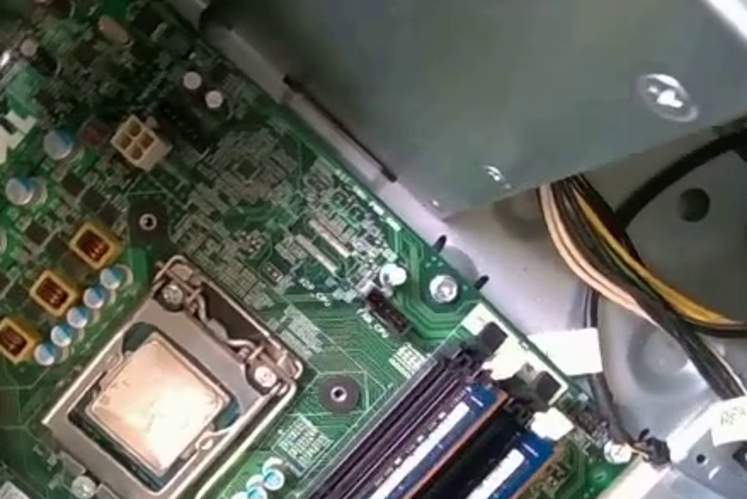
With the gripper camera view in mind, would the processor socket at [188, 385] be narrower than 0.04 m? no
right or left: to end up in the horizontal centre of the frame, which way does the processor socket move? right
